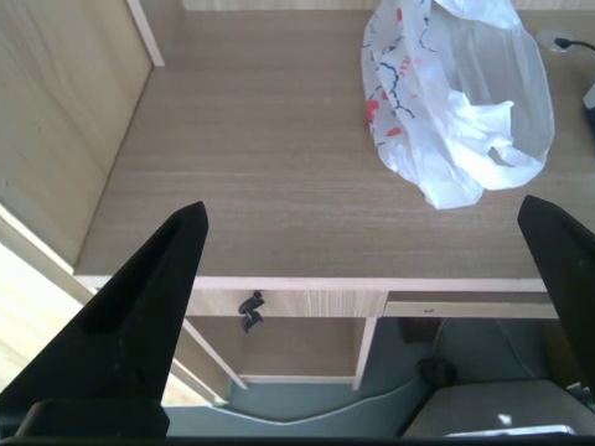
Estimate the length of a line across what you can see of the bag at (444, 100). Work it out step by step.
True size ≈ 20.9 cm
Edge pixels: (367, 110), (548, 88)
Apparent size = √((548 − 367)² + (110 − 88)²) = 182 px
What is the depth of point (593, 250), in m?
0.10
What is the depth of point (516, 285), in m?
0.39
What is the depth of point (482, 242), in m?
0.41
